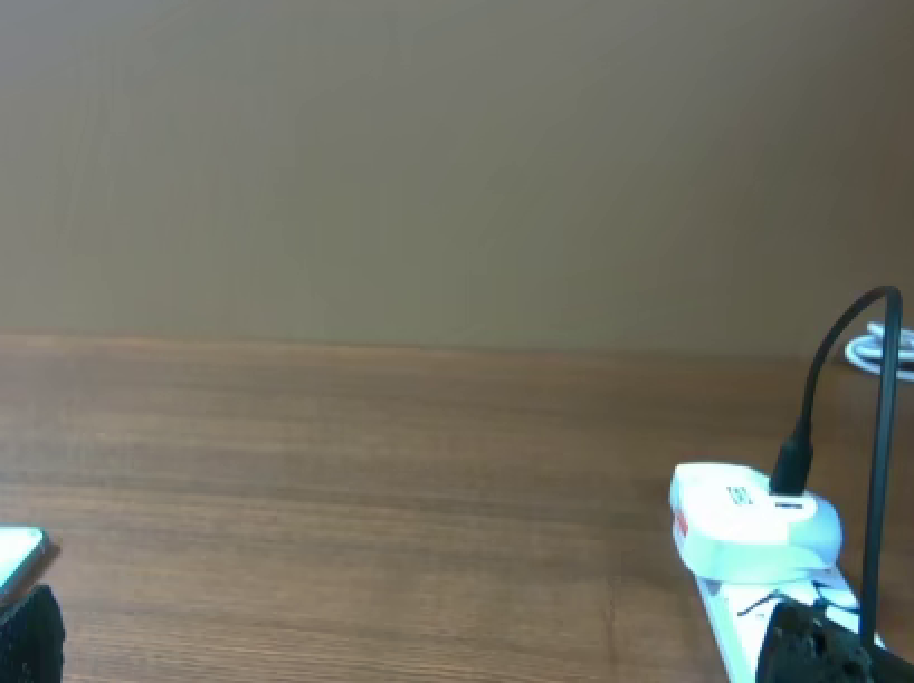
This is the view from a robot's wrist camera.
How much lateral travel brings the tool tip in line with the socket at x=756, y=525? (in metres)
0.153 metres to the right.
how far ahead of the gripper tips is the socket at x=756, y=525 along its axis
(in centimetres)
19.4 centimetres.
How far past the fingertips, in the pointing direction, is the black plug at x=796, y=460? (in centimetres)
21.4 centimetres.
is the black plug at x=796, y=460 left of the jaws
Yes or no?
No.
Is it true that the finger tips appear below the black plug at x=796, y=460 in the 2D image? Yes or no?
Yes.
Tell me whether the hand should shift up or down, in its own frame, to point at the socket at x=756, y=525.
Down.
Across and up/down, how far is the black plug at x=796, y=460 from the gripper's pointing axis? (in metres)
0.175 metres to the right; 0.105 metres down.
